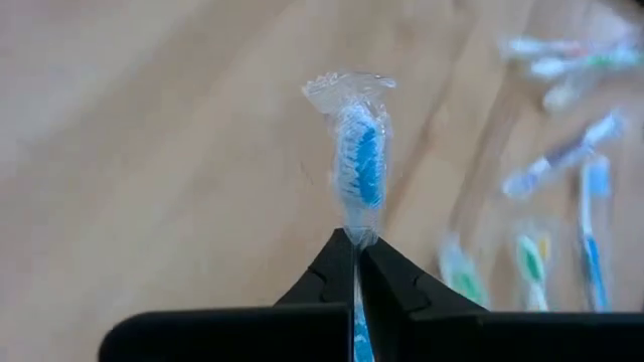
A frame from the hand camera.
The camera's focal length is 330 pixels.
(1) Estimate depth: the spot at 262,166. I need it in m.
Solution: Depth: 0.207 metres.
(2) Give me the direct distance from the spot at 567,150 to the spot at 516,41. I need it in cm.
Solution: The distance is about 11.8 centimetres.
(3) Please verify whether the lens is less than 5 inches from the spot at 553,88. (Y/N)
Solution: N
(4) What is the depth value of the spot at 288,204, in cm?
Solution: 20.4 centimetres from the camera.
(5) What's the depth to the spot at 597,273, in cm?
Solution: Approximately 25.2 centimetres.
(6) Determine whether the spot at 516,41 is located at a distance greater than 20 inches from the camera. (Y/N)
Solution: N
